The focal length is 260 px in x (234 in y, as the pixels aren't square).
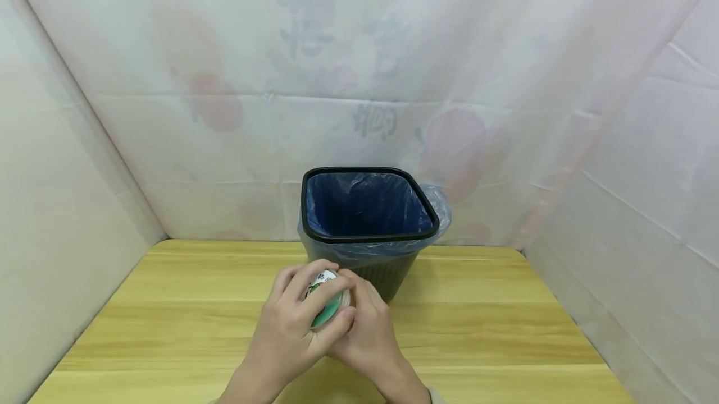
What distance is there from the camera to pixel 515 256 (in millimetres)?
742

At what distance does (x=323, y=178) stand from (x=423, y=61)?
29.7cm

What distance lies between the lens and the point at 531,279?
2.243 feet

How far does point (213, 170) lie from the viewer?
570 mm

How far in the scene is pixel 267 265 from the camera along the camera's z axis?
0.63 m

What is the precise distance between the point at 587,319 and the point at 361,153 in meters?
0.62

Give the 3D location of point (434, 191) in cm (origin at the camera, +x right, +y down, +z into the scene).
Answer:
(16.2, -2.1, 50.7)

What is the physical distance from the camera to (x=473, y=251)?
75.0 cm

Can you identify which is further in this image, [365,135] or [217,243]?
[217,243]

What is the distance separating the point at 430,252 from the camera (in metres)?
0.73

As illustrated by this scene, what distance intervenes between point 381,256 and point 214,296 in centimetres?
40.5

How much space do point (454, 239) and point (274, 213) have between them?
1.664 ft

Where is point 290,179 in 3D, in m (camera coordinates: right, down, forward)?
(-0.138, -0.055, 0.594)

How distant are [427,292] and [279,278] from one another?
1.421 feet

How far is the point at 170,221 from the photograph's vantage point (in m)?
0.66

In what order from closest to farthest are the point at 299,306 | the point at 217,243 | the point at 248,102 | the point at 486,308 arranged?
the point at 299,306 < the point at 248,102 < the point at 486,308 < the point at 217,243

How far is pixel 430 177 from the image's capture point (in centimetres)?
60.3

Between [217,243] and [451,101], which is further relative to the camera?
[217,243]

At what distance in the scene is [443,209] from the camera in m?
0.47

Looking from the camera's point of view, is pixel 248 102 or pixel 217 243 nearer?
pixel 248 102

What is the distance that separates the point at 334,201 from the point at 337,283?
1.005 ft

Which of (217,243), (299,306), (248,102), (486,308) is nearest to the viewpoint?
(299,306)

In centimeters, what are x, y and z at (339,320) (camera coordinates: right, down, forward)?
(-1.2, 14.4, 28.4)
